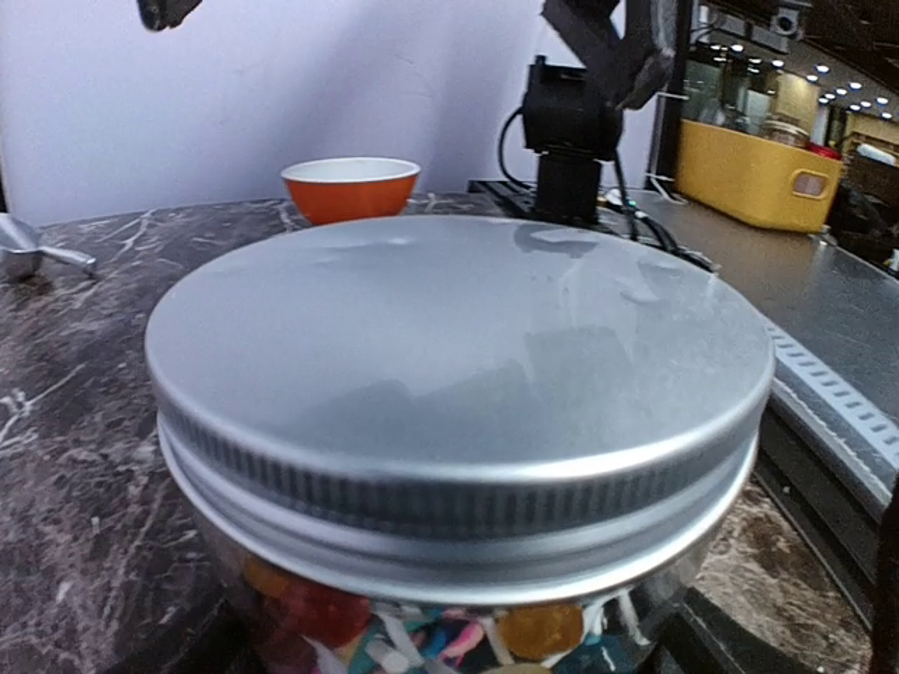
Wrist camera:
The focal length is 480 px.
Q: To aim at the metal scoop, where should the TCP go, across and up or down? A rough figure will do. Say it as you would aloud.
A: Left by three hundred fifty-seven millimetres, up by thirty-two millimetres.
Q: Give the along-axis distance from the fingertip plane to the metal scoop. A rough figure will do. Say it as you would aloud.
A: Two hundred forty millimetres.
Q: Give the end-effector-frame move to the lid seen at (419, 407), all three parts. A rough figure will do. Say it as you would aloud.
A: Left by four millimetres, up by sixty-five millimetres, back by twenty-seven millimetres.
